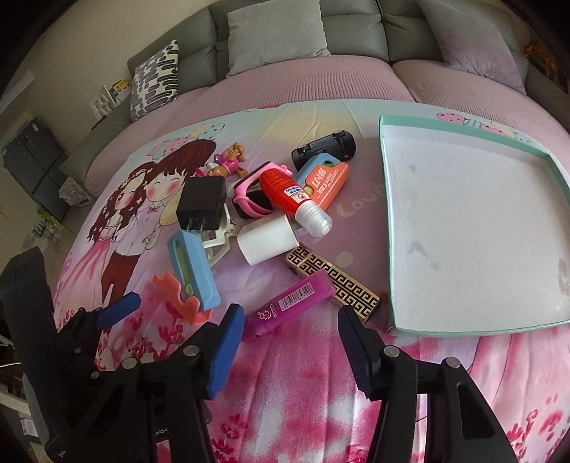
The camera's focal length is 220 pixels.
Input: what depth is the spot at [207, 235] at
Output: 7.6 inches.
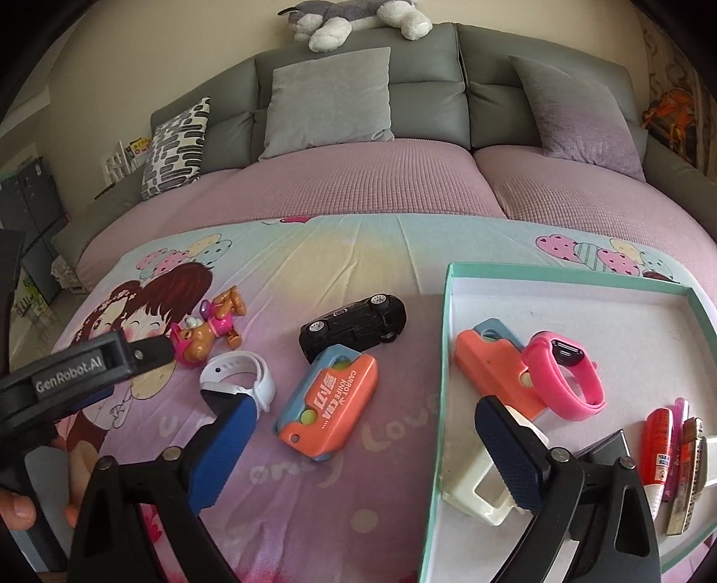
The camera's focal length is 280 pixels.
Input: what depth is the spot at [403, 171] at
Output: 17.8 inches.
